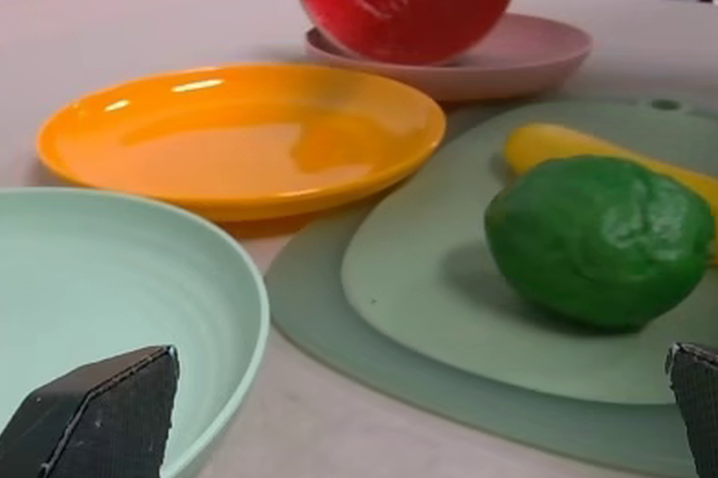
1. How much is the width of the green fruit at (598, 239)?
6.6cm
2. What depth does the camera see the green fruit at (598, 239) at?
20.8cm
